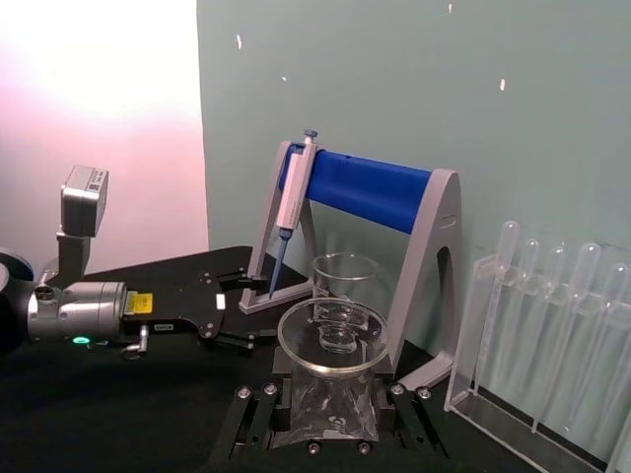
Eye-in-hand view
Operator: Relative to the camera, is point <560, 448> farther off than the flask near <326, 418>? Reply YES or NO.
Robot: YES.
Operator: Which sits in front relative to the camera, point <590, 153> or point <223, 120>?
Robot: Point <590, 153> is nearer the lens.
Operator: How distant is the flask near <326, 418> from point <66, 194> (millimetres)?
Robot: My estimate is 238 mm.
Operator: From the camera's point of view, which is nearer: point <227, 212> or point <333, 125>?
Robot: It looks like point <333, 125> is nearer.
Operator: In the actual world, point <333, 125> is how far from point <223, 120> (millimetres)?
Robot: About 415 mm apart.
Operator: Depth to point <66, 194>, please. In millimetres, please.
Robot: 269 mm, roughly.
